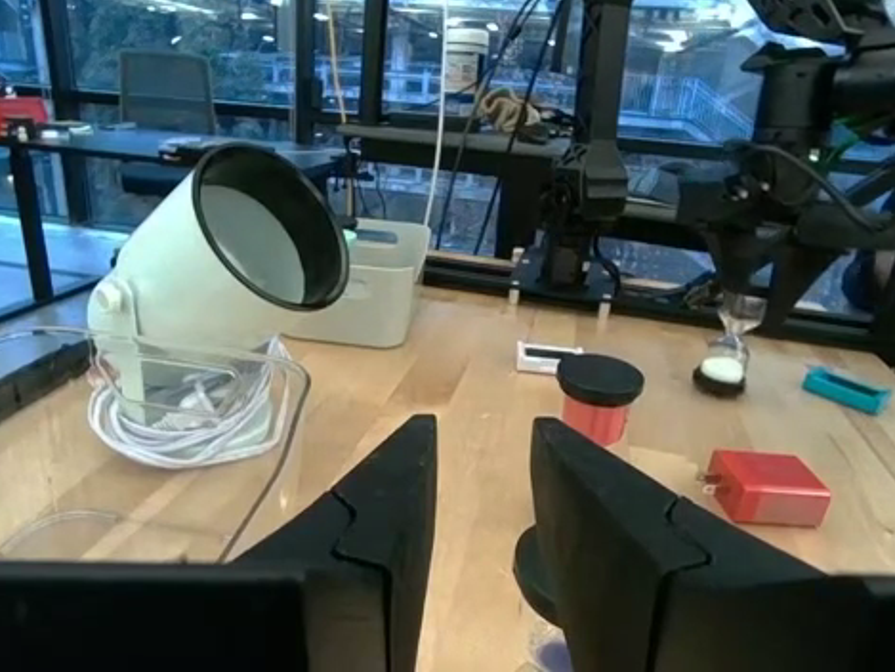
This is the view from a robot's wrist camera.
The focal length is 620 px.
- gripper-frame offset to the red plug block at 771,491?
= right by 20.0 centimetres, down by 16.1 centimetres and forward by 22.2 centimetres
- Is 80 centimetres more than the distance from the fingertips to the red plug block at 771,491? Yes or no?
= yes
